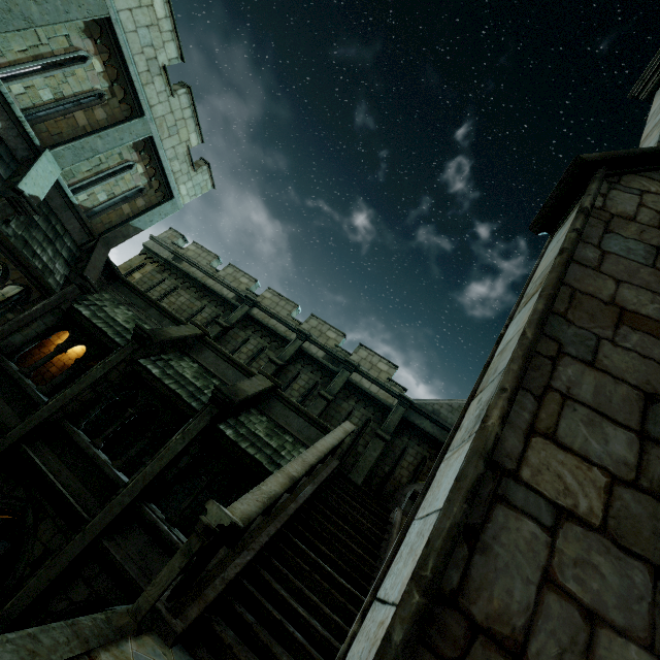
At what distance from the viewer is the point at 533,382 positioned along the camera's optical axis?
204cm

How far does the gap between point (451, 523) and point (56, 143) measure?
14.1m

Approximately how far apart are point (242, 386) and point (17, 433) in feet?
18.9

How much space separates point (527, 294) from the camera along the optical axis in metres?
3.32

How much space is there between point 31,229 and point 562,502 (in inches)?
536

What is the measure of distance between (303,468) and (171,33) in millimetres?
14196

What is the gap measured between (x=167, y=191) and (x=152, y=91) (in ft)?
11.6

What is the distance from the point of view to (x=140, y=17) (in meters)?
10.1

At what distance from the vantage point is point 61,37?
9062 millimetres

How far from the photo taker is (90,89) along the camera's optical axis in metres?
10.1

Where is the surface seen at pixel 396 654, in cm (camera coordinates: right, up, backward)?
(25, -122, -125)

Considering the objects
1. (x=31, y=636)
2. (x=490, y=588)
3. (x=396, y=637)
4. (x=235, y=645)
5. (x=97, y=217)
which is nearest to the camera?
(x=396, y=637)

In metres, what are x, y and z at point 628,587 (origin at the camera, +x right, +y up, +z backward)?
(1.32, -1.14, -1.46)

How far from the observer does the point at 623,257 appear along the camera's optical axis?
2.79 metres

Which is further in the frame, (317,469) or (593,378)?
(317,469)

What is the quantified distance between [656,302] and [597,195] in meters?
1.41

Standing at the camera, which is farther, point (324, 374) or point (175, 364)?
point (324, 374)

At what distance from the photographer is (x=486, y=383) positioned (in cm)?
263

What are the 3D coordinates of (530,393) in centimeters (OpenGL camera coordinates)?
(121, -38, -199)

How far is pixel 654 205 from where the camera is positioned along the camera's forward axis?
3.29 metres

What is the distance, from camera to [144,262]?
751 inches

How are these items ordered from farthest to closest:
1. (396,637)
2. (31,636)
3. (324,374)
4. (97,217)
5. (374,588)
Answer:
1. (324,374)
2. (97,217)
3. (31,636)
4. (374,588)
5. (396,637)
